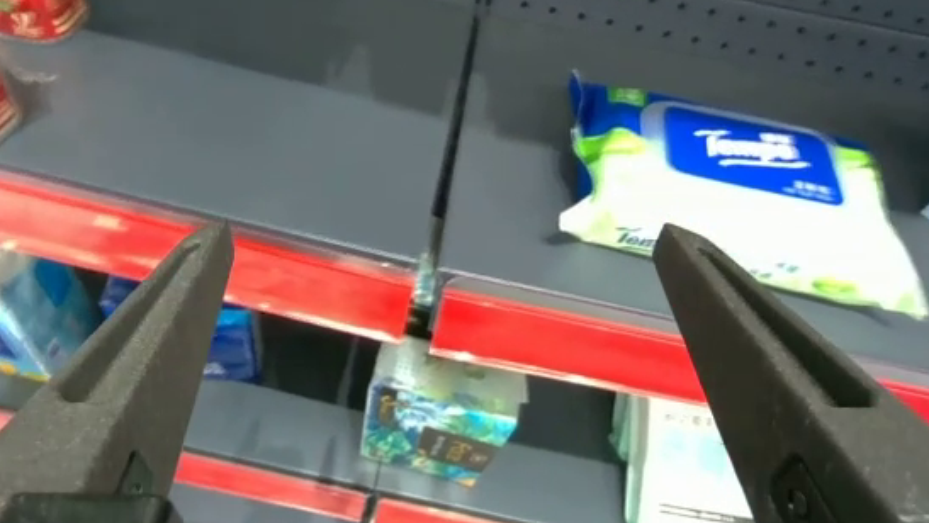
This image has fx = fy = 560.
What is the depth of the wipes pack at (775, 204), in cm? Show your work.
Physical span ≈ 17.3 cm
Endpoints: (577, 156), (894, 233)
Apparent span = √((894 - 577)² + (233 - 156)²) = 326 px
Depth = focal length × physical span / apparent span = 560 × 17.3 / 326 = 29.7 cm
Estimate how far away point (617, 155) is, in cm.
30.9
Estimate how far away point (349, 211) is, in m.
0.320
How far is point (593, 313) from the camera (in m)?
0.296
